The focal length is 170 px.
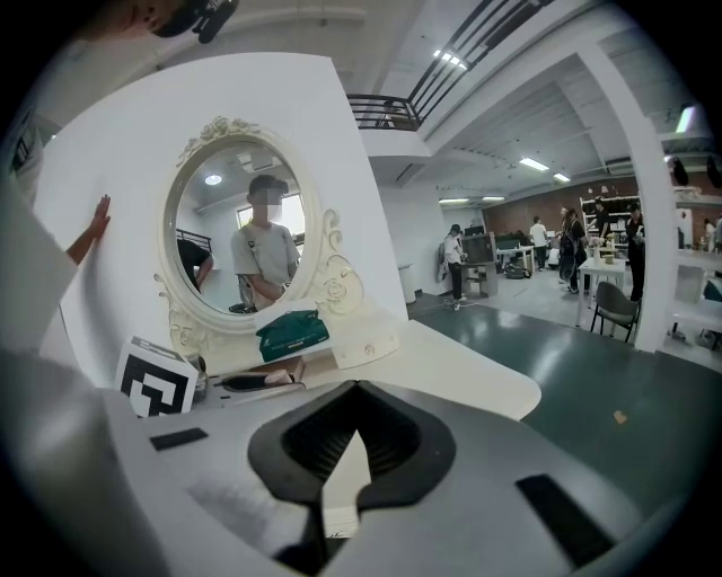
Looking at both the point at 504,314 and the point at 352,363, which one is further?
the point at 504,314

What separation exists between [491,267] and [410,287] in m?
1.695

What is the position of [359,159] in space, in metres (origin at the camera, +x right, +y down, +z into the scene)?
(-0.007, -0.442, 0.479)

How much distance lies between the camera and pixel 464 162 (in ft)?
7.610

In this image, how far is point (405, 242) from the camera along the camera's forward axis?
10.858 ft

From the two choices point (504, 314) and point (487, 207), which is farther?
point (487, 207)

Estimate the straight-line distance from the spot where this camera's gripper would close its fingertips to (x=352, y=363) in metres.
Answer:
0.316

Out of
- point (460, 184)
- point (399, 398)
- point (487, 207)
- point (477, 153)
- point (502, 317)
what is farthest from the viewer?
point (487, 207)

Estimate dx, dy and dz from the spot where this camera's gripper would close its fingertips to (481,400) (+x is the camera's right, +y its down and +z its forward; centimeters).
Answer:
(19.7, 11.9, 10.4)

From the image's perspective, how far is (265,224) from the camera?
17.53 inches

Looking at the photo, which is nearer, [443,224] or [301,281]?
[301,281]

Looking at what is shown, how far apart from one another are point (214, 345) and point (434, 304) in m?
3.086

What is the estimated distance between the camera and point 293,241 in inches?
18.15

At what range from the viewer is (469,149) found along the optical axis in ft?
6.789

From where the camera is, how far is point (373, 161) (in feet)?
6.381

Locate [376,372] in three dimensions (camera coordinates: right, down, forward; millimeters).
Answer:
(33, 179, 361)

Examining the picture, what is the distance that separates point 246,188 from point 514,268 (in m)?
4.958

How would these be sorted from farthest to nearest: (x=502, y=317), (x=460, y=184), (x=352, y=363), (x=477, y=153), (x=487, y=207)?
(x=487, y=207)
(x=460, y=184)
(x=477, y=153)
(x=502, y=317)
(x=352, y=363)

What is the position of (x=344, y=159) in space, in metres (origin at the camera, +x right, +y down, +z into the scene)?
(-0.053, -0.424, 0.458)

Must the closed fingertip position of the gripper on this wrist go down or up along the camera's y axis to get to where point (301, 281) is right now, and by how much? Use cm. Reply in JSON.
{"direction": "up", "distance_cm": 8.5}

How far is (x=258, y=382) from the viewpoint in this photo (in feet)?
0.609

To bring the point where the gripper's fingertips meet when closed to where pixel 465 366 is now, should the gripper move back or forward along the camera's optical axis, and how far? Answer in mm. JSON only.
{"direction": "forward", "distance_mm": 189}

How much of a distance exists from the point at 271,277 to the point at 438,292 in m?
3.674

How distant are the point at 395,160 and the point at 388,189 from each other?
3.597 ft

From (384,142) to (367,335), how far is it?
2.490m

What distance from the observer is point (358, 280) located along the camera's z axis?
0.493m

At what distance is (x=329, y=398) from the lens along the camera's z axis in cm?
8.6
